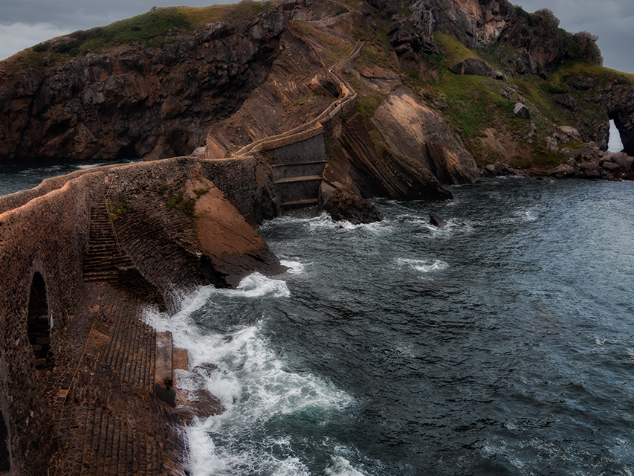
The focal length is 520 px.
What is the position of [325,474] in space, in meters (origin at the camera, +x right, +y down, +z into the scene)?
(0.24, 6.65, 15.36)

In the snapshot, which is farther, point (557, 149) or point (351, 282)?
point (557, 149)

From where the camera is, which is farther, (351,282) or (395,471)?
(351,282)

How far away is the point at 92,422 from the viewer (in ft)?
46.8

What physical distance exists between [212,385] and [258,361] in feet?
7.71

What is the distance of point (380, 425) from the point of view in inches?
692

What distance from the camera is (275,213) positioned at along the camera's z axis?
45.1 metres

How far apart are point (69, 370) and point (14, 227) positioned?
4.64 m

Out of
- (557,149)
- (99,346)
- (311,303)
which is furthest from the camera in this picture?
(557,149)

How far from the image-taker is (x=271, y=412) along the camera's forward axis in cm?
1805

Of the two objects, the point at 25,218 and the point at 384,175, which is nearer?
the point at 25,218

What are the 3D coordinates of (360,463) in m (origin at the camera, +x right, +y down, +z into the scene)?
(1.29, 6.55, 15.79)

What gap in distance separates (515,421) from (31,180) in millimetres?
62865

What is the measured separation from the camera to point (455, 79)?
3026 inches

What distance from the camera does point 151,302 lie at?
2311 cm

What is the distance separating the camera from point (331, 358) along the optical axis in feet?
71.3

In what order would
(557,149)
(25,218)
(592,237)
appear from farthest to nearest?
(557,149)
(592,237)
(25,218)

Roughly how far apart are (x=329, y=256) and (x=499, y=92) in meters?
53.1

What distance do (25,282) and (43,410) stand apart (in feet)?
10.8

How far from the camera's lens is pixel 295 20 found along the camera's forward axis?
68924 mm

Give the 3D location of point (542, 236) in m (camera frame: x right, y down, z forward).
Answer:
(17.28, -0.23, 39.55)

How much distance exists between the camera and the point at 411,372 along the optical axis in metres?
20.8

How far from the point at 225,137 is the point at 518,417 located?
4176cm
